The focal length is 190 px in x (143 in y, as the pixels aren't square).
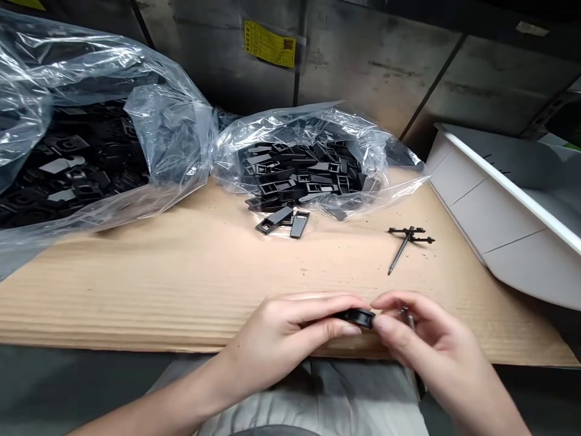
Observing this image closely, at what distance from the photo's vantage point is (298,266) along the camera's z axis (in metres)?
0.225

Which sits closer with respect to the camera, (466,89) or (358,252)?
(358,252)

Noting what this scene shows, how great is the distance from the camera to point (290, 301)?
0.467 feet

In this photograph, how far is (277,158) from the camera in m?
0.317

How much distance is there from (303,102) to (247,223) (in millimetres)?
386

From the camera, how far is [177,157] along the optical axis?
216 millimetres

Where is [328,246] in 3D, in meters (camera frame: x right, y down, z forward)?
(0.050, 0.049, 0.245)

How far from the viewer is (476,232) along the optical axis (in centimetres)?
23.9

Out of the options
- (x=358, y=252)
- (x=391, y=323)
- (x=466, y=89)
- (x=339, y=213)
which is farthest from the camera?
(x=466, y=89)

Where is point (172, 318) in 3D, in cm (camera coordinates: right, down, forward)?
(-9.8, 11.5, 18.9)

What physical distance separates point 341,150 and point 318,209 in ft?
0.596

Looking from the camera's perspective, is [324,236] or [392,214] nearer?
[324,236]

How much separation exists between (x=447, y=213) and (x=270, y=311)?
13.93 inches

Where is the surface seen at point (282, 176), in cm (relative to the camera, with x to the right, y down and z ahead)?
(-1.0, -8.4, 30.5)

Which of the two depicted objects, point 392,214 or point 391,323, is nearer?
point 391,323

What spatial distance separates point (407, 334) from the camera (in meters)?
0.114

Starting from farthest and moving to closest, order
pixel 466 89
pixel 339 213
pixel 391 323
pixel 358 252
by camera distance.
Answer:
pixel 466 89, pixel 339 213, pixel 358 252, pixel 391 323

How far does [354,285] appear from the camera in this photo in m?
0.206

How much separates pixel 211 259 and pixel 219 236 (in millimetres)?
37

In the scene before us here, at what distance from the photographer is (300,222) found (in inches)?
10.35

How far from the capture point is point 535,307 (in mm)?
183

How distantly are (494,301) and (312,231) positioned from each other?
251mm

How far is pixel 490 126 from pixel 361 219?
43.3 cm
